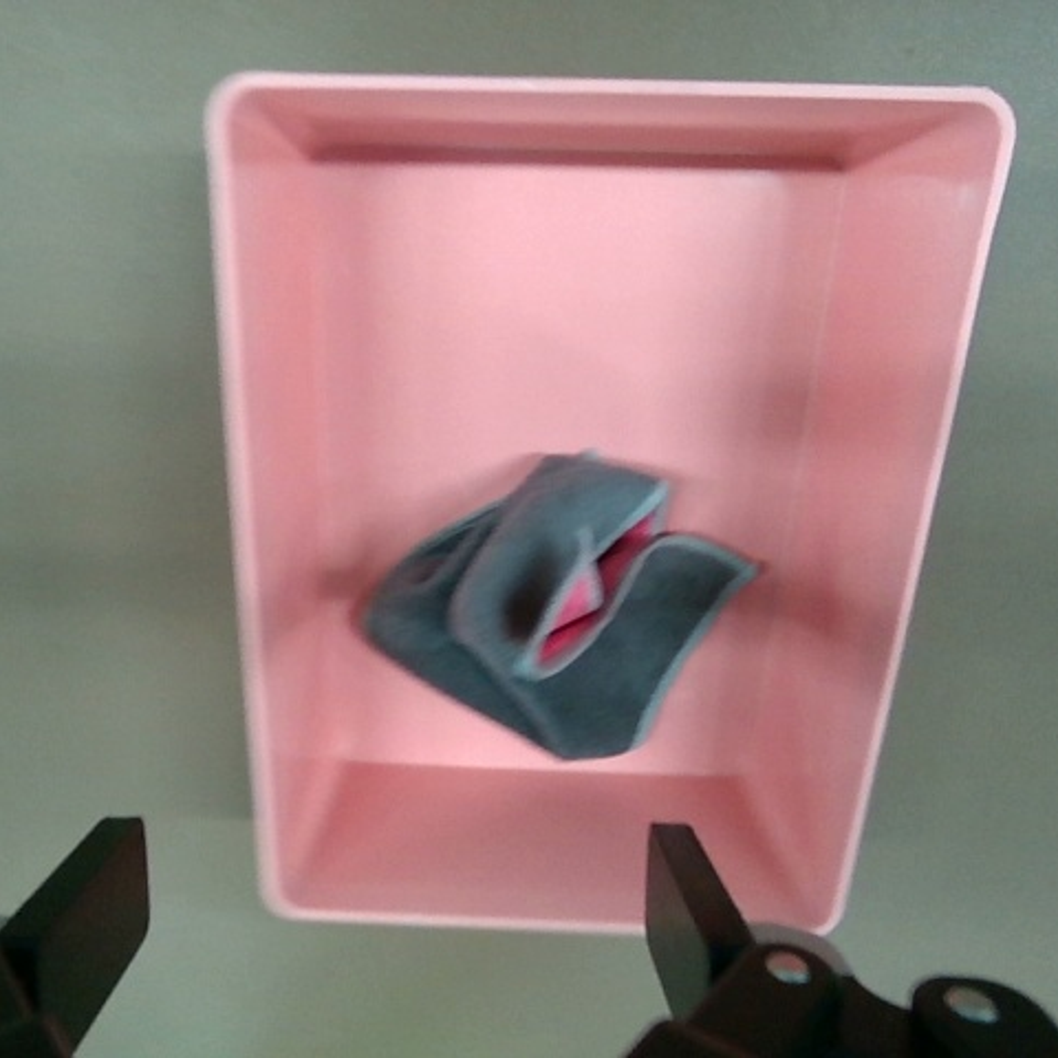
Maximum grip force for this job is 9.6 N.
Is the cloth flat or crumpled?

Crumpled and partly folded

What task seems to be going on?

A robot gripper seems to be handling a cloth in a bin.

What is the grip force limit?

9.6 N

Judging by the image, how wide do you think the bin at 247,554 is in inches? Return JSON.

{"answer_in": 9.6}

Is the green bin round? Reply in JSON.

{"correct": false, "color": "pink", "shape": "rectangular with rounded corners"}

